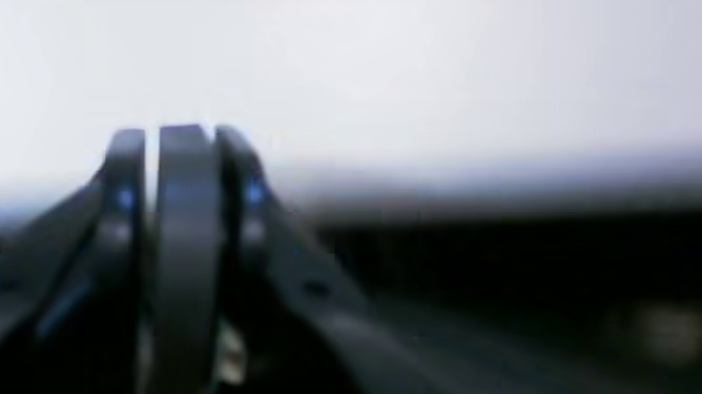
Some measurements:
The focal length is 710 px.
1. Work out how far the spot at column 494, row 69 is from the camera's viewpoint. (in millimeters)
139
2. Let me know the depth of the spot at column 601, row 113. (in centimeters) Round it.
14
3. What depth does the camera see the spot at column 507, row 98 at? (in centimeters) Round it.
14
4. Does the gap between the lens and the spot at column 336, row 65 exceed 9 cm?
Yes.
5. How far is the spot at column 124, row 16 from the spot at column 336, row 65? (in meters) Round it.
0.04
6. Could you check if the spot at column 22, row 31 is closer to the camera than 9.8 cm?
No.
